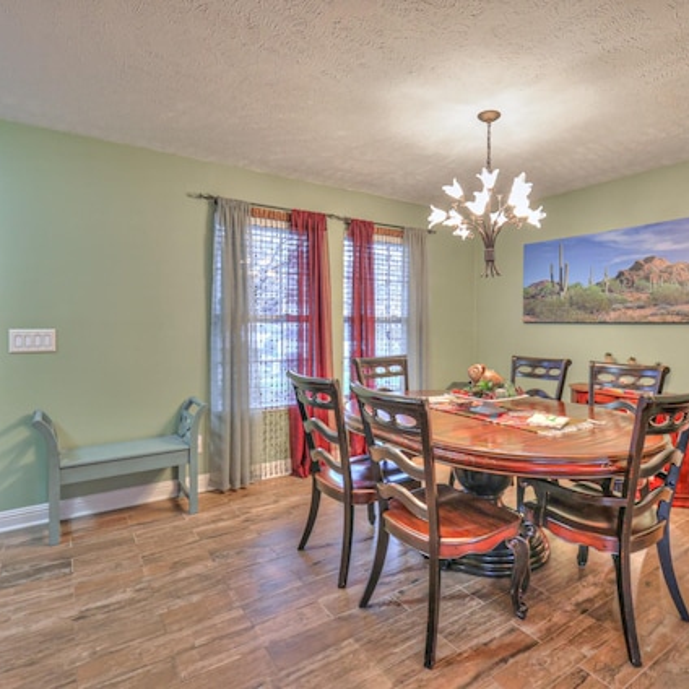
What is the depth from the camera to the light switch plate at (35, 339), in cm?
296.7
